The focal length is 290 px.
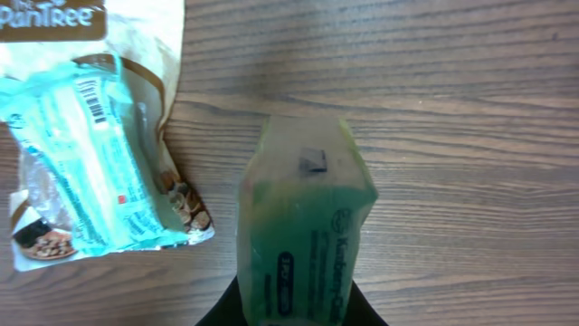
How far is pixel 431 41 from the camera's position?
0.20m

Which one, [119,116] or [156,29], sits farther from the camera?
[156,29]

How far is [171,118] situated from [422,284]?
268mm

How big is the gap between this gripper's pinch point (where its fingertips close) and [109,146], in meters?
0.13

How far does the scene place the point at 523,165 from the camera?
0.752 ft

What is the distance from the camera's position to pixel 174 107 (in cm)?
21.9

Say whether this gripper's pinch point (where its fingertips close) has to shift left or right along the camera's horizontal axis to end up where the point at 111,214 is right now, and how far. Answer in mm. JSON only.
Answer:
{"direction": "left", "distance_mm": 109}

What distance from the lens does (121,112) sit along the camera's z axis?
0.17 metres

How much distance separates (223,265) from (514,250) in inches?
10.36

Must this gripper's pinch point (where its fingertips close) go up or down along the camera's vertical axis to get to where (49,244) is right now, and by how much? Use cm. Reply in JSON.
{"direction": "down", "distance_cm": 2.9}

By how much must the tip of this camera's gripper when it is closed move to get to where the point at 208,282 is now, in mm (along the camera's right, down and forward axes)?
(-78, 80, 187)

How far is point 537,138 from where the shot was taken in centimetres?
22.1

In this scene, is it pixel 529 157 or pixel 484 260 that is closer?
pixel 529 157

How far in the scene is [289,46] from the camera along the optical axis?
201mm

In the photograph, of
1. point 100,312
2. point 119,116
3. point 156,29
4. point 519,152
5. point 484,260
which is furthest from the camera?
point 100,312

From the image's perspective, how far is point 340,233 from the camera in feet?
0.20

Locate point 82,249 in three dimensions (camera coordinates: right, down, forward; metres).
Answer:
(-0.133, 0.055, 0.187)

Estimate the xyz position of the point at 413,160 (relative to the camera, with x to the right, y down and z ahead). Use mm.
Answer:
(97, -2, 230)

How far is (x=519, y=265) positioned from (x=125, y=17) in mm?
370

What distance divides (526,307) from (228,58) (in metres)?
0.36

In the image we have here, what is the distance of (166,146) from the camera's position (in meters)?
0.23

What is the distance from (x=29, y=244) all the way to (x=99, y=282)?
0.09 m

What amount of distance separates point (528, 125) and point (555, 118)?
1.8 centimetres

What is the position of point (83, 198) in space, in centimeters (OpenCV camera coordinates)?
(-12.5, 2.1, 17.6)

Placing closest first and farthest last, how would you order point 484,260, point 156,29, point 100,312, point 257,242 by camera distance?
point 257,242 → point 156,29 → point 484,260 → point 100,312

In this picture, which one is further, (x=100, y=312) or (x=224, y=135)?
(x=100, y=312)

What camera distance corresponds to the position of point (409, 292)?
0.922 feet
